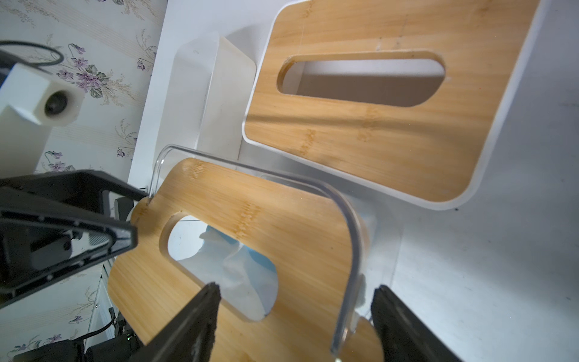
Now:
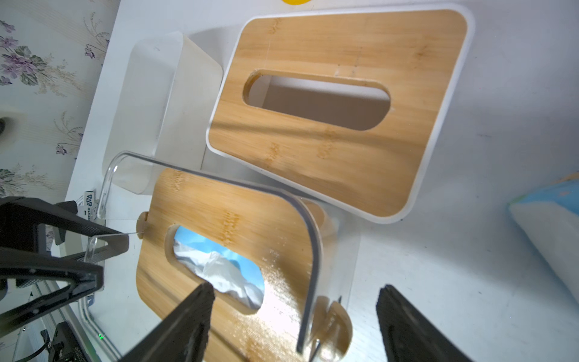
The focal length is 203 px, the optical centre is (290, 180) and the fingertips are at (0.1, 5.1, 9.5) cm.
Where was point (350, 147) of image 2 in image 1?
[396, 126]
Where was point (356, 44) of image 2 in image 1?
[400, 13]
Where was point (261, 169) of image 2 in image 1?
[297, 157]
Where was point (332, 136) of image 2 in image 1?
[374, 116]
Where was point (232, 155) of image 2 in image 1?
[267, 145]
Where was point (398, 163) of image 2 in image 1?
[457, 139]
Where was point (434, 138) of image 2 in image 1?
[505, 106]
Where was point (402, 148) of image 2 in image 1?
[461, 122]
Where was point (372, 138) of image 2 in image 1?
[423, 114]
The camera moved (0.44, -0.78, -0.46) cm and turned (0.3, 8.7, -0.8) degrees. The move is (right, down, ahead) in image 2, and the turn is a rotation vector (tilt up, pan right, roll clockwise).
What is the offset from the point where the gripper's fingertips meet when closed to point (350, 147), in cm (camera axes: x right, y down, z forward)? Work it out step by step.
Match in image 1: (396, 126)
Lens distortion: small
With the camera's turn undone = (396, 126) rotated by (-0.3, -8.7, 0.8) degrees = (360, 132)
Disparity in y = 132 - 147 = -15 px
Pixels from centre = 132 - 180 = -48 px
Depth = (focal length * move down - pixels from centre * move ahead) / disparity = (203 * (-0.78) - (-48) * (-0.46)) / (-15) = (-158.34 - 22.08) / (-15) = -180.42 / (-15) = 12.0 cm
Right of the camera: about 3.5 cm
Down from the camera: about -1.8 cm
From the fingertips = (right, down, depth) - fingertips = (3.5, -1.8, 12.0) - (0.1, 5.1, 9.5) = (3.4, -6.9, 2.5) cm
Between the fingers? no
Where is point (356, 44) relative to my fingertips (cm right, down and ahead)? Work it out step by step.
Match in image 1: (400, 13)
Lens distortion: small
With the camera's turn undone = (400, 13) rotated by (-0.3, -8.7, 0.8) degrees = (365, 27)
Disparity in y = 27 - 44 = -17 px
Pixels from centre = 27 - 180 = -153 px
Depth = (focal length * move down - pixels from centre * move ahead) / disparity = (203 * (-0.78) - (-153) * (-0.46)) / (-17) = (-158.34 - 70.38) / (-17) = -228.72 / (-17) = 13.5 cm
Right of the camera: about 4.3 cm
Down from the camera: about -8.4 cm
From the fingertips = (right, down, depth) - fingertips = (4.3, -8.4, 13.5) - (0.1, 5.1, 9.5) = (4.2, -13.5, 4.0) cm
Between the fingers? no
